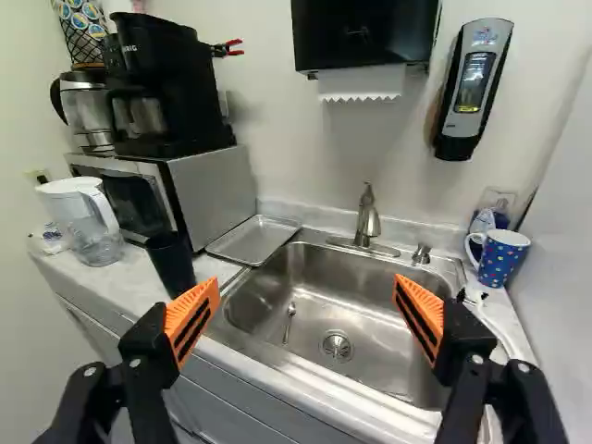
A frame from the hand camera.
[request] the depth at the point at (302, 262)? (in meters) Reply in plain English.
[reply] The camera's distance to the point at (302, 262) comes out to 0.822 meters.
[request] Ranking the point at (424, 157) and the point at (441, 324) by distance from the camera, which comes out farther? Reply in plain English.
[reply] Comparing the point at (441, 324) and the point at (424, 157), the more distant object is the point at (424, 157).
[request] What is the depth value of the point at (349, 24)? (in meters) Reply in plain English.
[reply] The range from the camera to the point at (349, 24) is 0.427 meters.
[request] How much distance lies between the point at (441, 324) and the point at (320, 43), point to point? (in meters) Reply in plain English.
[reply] The 3D distance between the point at (441, 324) and the point at (320, 43) comes to 0.568 meters.
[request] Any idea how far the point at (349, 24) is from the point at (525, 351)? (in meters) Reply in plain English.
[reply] The point at (349, 24) and the point at (525, 351) sit about 0.734 meters from each other.
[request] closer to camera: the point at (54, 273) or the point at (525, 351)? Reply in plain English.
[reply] Of the point at (54, 273) and the point at (525, 351), nearest the camera position is the point at (525, 351).
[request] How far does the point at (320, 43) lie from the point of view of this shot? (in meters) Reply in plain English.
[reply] The camera's distance to the point at (320, 43) comes out to 0.463 meters.
